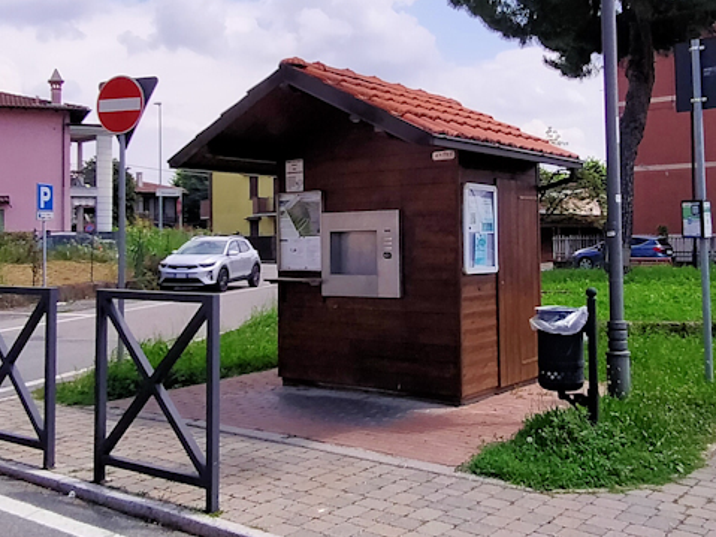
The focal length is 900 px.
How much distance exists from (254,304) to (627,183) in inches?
441

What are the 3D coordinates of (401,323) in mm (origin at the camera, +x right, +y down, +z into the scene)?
(384, 491, 8003)

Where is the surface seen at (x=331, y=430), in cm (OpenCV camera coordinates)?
(-21, 127, 709)

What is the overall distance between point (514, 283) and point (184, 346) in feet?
12.6

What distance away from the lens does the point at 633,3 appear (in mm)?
22469

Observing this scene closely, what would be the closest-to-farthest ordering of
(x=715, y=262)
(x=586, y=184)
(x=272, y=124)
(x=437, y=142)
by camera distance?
1. (x=437, y=142)
2. (x=272, y=124)
3. (x=715, y=262)
4. (x=586, y=184)

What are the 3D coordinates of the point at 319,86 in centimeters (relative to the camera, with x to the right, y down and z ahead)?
(-32, -150, 740)

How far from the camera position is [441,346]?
25.4ft

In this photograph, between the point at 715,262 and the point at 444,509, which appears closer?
the point at 444,509

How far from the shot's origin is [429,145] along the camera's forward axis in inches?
276

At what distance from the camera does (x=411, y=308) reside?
7.89 metres

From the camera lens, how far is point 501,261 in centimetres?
817

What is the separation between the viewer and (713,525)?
483cm

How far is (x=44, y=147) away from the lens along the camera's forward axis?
3693 centimetres

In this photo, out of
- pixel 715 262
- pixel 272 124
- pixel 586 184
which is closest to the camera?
pixel 272 124

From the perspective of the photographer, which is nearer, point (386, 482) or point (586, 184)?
point (386, 482)

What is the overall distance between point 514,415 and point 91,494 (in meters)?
3.50

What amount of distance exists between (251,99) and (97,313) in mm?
2575

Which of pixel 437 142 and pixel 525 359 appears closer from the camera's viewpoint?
pixel 437 142

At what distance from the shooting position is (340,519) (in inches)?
195

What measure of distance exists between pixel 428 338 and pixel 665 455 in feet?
7.96

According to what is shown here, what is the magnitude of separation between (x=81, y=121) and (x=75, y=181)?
21.5m

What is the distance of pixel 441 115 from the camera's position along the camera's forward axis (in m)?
7.92
